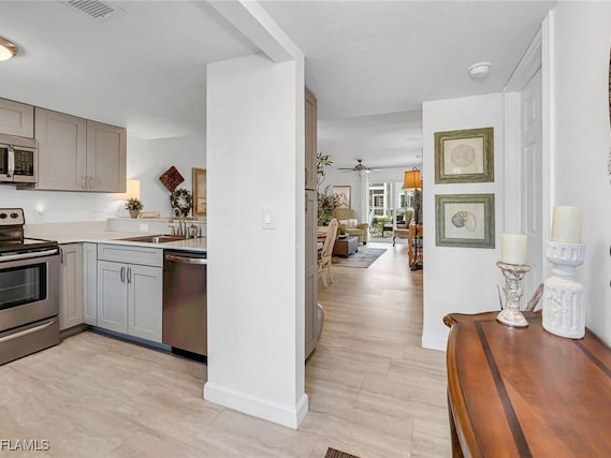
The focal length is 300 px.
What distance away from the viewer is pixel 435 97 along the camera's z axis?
2.41 metres

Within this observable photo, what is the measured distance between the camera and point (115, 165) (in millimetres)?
3699

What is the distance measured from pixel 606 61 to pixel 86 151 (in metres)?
4.17

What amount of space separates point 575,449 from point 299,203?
4.70ft

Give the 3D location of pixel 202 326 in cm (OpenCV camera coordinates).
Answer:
(-78, 74, 235)

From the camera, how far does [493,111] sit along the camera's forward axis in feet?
7.59

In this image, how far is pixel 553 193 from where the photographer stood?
1.34m

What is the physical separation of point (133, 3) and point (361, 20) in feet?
3.40

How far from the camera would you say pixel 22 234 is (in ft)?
9.79

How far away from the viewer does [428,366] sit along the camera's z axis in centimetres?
232

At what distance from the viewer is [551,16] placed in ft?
4.34

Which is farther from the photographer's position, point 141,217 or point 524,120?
point 141,217

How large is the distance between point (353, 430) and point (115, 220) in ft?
11.5

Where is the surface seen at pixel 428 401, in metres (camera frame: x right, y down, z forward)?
(0.79, 1.10, 1.90)

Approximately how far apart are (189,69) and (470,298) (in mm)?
2722

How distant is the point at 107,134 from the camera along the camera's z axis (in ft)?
11.8

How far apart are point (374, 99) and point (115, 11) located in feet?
5.85

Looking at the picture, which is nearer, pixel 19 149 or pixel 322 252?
pixel 19 149

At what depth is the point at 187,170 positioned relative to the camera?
437cm

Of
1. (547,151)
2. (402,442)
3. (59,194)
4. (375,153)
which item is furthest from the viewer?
(375,153)

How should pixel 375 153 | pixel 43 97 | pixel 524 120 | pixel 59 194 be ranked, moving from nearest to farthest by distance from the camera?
pixel 524 120 < pixel 43 97 < pixel 59 194 < pixel 375 153

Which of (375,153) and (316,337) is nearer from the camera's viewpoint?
(316,337)

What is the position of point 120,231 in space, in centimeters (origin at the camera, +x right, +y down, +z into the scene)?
(-218, 3, 372)
